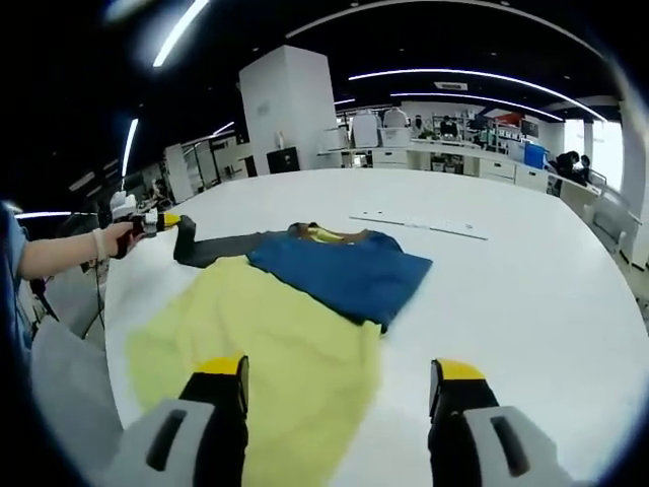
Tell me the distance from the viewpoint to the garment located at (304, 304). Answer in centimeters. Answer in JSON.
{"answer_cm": 25.2}
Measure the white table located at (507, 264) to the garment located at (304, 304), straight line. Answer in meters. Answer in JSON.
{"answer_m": 0.310}
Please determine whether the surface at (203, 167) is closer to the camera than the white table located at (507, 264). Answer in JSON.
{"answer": false}
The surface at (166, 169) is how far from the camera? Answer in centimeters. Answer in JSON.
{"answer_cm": 393.9}
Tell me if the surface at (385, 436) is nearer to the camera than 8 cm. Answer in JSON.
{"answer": false}
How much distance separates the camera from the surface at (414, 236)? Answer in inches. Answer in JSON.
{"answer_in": 14.3}
